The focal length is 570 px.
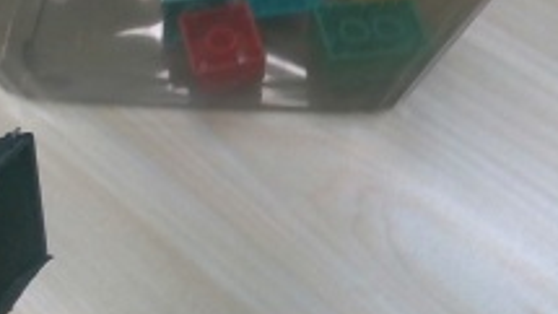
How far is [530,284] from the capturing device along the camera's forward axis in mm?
241

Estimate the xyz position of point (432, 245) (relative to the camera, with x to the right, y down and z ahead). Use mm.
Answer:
(65, 37, 244)

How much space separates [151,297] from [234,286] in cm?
3.3

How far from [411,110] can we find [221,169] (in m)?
0.094

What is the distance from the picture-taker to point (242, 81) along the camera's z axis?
0.228 m

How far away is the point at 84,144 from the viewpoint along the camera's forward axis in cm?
24.9

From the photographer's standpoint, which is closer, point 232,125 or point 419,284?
point 419,284

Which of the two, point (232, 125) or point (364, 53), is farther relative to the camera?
point (232, 125)

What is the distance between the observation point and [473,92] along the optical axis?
0.275 m

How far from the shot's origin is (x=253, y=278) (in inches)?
9.13

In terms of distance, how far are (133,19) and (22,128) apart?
0.101m

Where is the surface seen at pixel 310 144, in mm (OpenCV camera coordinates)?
(14, -6, 258)

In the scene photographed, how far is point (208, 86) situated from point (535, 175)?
0.502 ft

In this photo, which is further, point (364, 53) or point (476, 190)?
point (476, 190)

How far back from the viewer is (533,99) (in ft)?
0.906

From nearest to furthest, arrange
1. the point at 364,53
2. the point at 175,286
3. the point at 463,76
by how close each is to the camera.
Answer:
the point at 364,53
the point at 175,286
the point at 463,76

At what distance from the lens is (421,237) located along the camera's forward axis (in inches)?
9.63

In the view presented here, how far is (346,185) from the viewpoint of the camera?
25.1cm

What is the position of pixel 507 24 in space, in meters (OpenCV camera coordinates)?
(0.120, -0.070, 0.294)

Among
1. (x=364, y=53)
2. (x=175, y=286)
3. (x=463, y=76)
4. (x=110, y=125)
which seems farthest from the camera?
(x=463, y=76)

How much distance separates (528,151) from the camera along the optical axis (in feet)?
0.869

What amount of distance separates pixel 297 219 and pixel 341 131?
0.156 ft

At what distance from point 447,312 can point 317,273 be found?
5.4 cm
